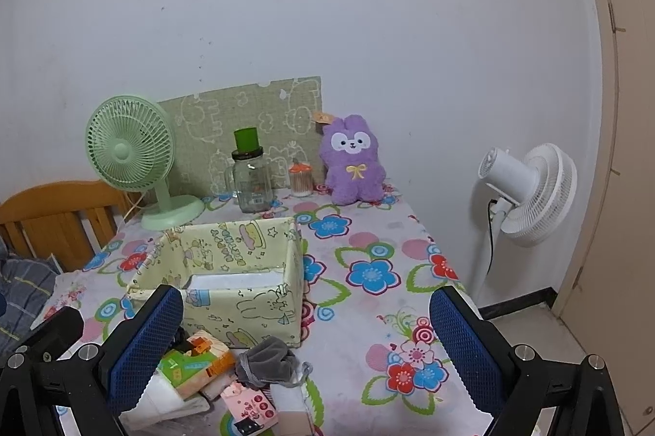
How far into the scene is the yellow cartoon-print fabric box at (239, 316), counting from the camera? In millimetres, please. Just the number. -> 293
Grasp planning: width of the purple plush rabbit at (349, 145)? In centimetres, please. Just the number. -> 12.0
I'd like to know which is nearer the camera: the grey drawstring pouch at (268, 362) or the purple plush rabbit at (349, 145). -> grey drawstring pouch
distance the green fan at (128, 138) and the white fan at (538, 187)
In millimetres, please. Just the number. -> 942
